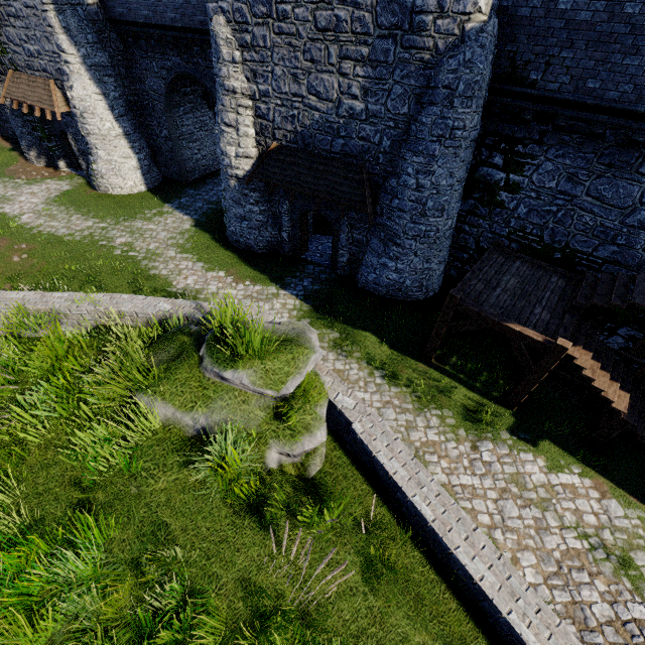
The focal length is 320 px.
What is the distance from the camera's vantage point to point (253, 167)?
48.6ft

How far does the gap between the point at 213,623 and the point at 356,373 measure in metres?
8.82

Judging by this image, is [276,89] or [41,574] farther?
[276,89]

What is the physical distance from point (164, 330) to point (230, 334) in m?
2.88

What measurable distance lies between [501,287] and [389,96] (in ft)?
23.7

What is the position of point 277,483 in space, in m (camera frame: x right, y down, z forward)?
(-0.64, 2.30, 4.61)

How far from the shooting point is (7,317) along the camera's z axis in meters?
6.47

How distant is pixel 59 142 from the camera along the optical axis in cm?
2283

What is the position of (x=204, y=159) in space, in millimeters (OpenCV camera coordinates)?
(-8623, -11852, 23484)

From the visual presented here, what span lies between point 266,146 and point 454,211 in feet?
27.6

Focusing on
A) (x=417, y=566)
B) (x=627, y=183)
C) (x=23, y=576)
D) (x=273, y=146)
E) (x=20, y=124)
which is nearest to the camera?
(x=23, y=576)

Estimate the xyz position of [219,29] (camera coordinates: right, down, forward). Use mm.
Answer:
(-3809, -10794, 11891)

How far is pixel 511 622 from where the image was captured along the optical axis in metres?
3.66

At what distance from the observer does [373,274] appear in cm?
1422

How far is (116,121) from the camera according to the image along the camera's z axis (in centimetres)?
1922

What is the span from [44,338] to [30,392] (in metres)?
1.13

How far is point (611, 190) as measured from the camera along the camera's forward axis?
10.2m

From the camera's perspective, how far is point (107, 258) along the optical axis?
643 inches

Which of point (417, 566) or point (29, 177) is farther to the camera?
point (29, 177)

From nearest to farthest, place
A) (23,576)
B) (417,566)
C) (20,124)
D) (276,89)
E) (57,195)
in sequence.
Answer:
(23,576) < (417,566) < (276,89) < (57,195) < (20,124)

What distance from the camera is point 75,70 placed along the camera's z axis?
17.2 m

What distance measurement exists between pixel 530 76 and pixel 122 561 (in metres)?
14.5

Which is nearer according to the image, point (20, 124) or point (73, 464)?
point (73, 464)
